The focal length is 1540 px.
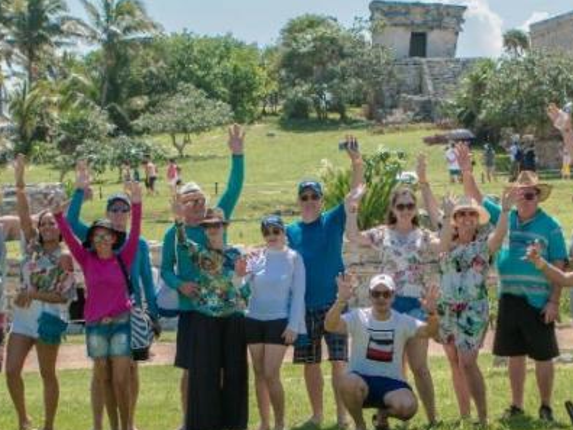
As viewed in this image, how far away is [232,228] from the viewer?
27.2 metres

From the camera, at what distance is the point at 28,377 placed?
46.4 ft

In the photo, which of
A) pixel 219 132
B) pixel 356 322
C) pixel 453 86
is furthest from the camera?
pixel 453 86

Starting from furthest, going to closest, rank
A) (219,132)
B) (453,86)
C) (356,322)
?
(453,86)
(219,132)
(356,322)

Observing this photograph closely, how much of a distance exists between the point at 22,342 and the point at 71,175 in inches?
1161

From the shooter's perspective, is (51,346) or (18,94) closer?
(51,346)

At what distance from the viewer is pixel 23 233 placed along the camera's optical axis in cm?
1024

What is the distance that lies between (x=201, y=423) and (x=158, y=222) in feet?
61.6

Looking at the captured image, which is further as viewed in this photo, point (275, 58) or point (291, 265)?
point (275, 58)

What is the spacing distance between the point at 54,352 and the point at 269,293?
1.53 m

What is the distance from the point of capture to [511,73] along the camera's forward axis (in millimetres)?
42743

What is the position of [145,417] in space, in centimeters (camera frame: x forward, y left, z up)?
(1119, 102, -147)

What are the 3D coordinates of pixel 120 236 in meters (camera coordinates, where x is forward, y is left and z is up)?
(9.96, 1.06, -0.14)

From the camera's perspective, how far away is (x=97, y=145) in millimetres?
41486

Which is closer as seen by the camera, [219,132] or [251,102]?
[219,132]

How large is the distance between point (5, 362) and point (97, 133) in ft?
118

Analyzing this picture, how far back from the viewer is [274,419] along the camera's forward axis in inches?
403

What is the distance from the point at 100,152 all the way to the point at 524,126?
11.8 m

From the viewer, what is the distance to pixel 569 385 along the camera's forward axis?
37.7 feet

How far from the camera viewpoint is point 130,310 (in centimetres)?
995

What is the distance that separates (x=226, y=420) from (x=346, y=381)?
3.29ft

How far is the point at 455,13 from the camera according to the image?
71.9 metres

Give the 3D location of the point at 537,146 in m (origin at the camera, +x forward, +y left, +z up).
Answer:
(41.04, -6.72, 1.82)
